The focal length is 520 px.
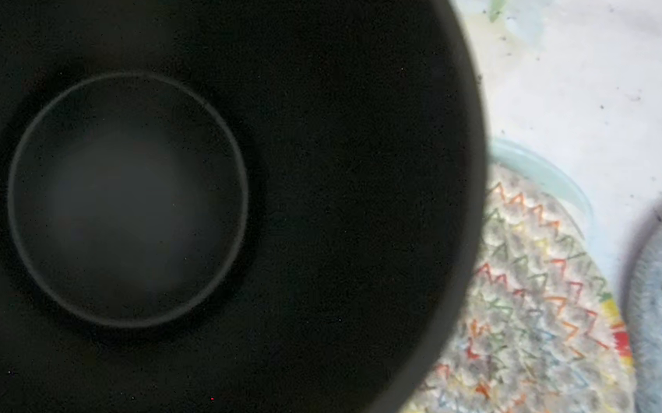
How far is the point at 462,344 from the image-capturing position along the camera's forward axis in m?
0.188

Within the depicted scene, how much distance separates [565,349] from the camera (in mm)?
201

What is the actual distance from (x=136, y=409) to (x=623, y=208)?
19.6cm

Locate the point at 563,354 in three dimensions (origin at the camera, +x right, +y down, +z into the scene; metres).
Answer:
(0.066, 0.041, 0.201)

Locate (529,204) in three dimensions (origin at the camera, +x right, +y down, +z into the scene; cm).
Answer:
(6.0, -0.2, 20.5)

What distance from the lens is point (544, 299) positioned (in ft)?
0.660

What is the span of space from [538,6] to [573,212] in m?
0.074

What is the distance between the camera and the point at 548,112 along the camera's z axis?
0.225 metres

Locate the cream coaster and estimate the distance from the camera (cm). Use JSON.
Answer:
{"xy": [508, 388], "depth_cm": 19.1}

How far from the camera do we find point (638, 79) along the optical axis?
24.3 centimetres

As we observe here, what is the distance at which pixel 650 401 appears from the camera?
21.1 centimetres

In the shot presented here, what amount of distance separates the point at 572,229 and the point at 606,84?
61 mm

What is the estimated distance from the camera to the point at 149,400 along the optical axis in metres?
0.085

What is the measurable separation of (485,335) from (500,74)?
8.9 centimetres

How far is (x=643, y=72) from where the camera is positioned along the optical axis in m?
0.244
